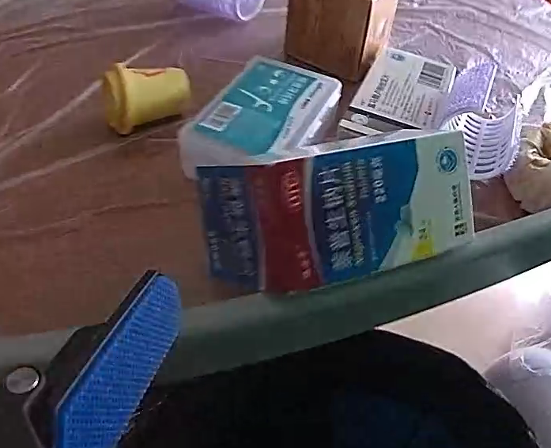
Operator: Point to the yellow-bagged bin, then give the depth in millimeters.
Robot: This image doesn't seem to have a yellow-bagged bin in it.
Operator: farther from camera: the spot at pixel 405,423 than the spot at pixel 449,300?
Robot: Yes
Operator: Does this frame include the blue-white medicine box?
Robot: Yes
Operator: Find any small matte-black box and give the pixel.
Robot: I don't see any small matte-black box in this image.
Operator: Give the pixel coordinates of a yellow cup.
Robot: 147,96
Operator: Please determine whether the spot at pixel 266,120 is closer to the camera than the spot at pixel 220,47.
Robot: Yes
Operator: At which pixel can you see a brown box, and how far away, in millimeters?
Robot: 341,17, 261 millimetres
